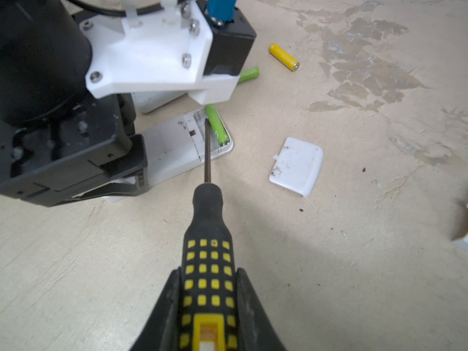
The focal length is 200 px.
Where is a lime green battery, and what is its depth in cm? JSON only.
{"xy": [223, 138], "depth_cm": 18.8}
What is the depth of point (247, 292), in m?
0.07
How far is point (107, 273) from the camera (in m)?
0.16
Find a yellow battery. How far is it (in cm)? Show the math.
Position in the image: (290, 62)
Edge pixels: (269, 46), (297, 68)
Size in the image = √((297 − 269)² + (68 − 46)²) = 36 px
True size ≈ 4.3 cm
Distance = focal length × true size ÷ size in the image = 200 × 4.3 ÷ 36 = 23.9 cm
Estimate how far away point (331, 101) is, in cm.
20.9
